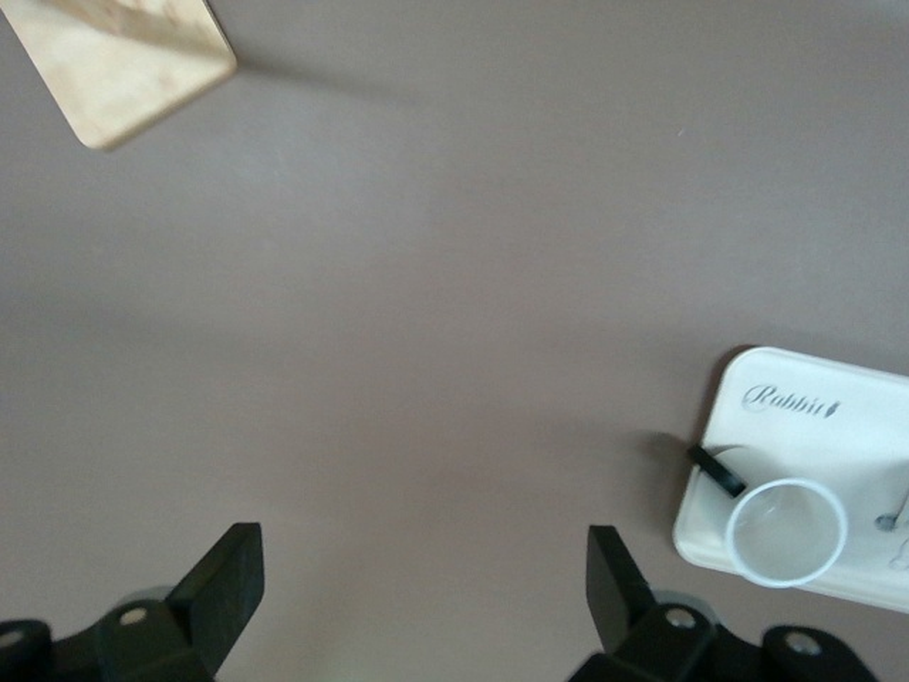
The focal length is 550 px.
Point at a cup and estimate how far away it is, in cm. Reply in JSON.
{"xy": [784, 526], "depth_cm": 50.9}
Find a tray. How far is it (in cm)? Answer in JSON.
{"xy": [828, 418], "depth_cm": 51.2}
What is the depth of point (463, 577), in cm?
55.8
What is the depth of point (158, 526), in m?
0.56
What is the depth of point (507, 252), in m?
0.50
